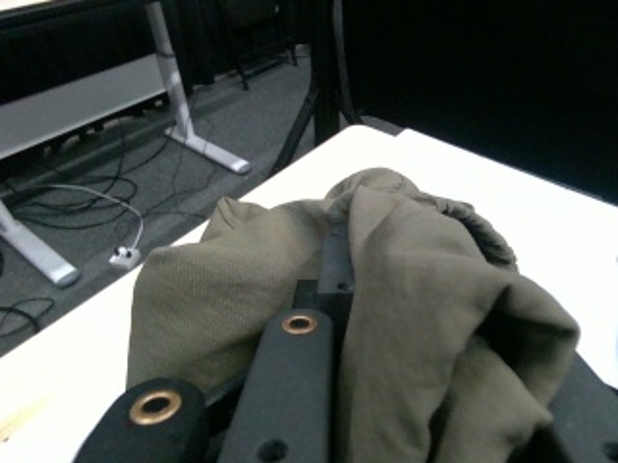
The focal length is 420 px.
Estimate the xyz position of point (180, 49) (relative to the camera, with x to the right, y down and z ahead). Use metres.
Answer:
(-0.645, -0.926, 2.174)

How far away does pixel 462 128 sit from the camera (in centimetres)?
110.1

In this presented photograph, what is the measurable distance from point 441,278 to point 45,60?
196.6 cm

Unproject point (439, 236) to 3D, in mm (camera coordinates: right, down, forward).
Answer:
(24, 1, 75)

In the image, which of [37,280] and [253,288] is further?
[37,280]

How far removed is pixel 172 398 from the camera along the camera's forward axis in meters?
0.065

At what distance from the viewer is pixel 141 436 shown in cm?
5.8

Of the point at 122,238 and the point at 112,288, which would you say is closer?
the point at 112,288

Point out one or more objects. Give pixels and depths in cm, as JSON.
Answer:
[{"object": "cloth", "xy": [421, 298], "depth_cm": 6.3}]

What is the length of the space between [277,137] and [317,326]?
195.4 cm

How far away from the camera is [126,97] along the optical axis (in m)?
1.680

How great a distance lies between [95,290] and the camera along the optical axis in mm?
1343

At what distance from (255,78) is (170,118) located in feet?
1.997

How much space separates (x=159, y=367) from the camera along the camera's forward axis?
0.304 feet

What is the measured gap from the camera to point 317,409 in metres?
0.059

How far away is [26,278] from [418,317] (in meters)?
1.608

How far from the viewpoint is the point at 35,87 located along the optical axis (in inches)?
62.84

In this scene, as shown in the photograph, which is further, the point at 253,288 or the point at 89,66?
the point at 89,66
